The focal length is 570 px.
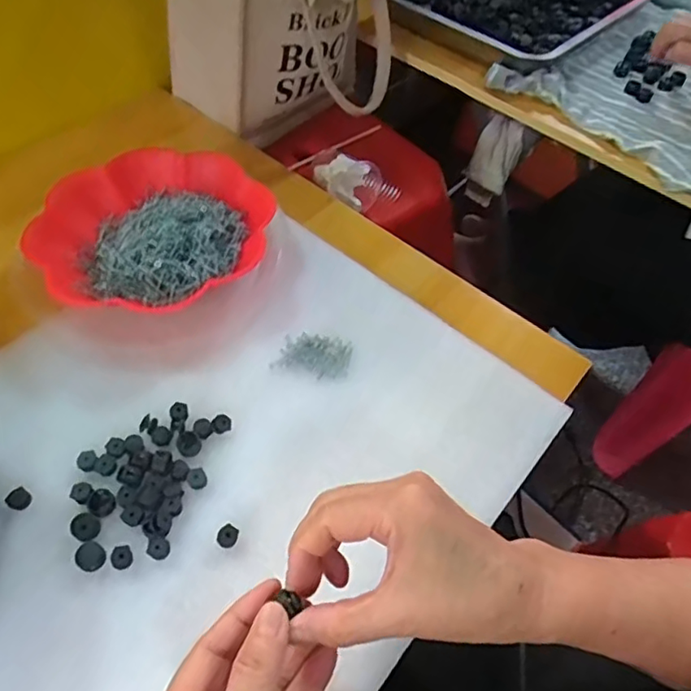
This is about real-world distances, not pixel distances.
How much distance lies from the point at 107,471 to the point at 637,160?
0.57 metres

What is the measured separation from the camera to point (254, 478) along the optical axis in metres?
0.42

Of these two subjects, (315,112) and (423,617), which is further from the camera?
(315,112)

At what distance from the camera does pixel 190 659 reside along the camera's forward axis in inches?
11.11

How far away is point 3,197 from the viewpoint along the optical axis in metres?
0.63

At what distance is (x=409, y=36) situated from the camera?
709 millimetres

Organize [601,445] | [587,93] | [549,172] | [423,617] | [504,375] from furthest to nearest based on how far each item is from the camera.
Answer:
[549,172]
[601,445]
[587,93]
[504,375]
[423,617]

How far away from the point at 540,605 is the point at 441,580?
0.05 m

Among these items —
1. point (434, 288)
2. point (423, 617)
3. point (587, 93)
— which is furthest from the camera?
point (587, 93)

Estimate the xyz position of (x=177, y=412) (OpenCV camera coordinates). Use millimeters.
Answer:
(-131, 52, 444)

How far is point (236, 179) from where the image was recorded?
551 mm

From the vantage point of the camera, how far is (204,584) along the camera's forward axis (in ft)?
1.24

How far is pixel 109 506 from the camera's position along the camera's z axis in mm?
403

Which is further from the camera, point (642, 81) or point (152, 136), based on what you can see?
point (152, 136)

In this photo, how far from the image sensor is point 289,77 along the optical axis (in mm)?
656

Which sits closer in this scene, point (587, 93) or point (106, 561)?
point (106, 561)

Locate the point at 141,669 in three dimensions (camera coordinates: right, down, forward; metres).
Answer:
(-0.127, 0.202, 0.354)

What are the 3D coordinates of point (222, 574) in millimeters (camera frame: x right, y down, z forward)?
(-83, 154, 384)

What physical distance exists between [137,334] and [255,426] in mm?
137

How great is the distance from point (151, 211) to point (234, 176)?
87 millimetres

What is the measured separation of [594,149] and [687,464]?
0.66 metres

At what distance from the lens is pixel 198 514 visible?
1.333 feet

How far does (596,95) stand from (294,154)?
36.2 cm
